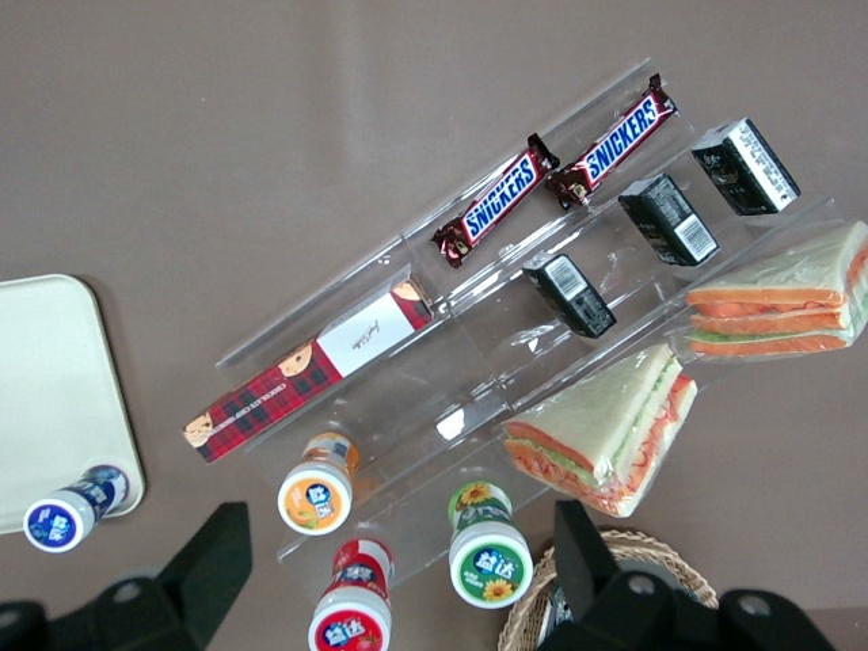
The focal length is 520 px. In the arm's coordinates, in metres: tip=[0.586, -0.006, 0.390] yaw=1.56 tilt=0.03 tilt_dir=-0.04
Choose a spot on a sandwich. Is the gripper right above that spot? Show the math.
Sandwich: pixel (606, 433)
Where the gripper would land: (432, 320)
Offset right in the picture ≈ 0.113 m
Offset up in the picture ≈ -0.043 m
Picture right, in the arm's axes = (cos(yaw), sin(yaw)) = (cos(1.56), sin(1.56)) = (0.011, 1.000)
Picture up, in the arm's axes = (-sin(yaw), cos(yaw)) = (-1.000, 0.011)
Move = offset right × picture right + offset up × picture up = 0.113 × (0.011, 1.000) + (-0.043) × (-1.000, 0.011) = (0.044, 0.113) m
Target = tip + move = (0.586, -0.006) + (0.044, 0.113) = (0.630, 0.107) m
Distance to move = √(0.044² + 0.113²) = 0.121 m
Lined up (within 0.02 m)? 0.121 ≥ 0.02, so no
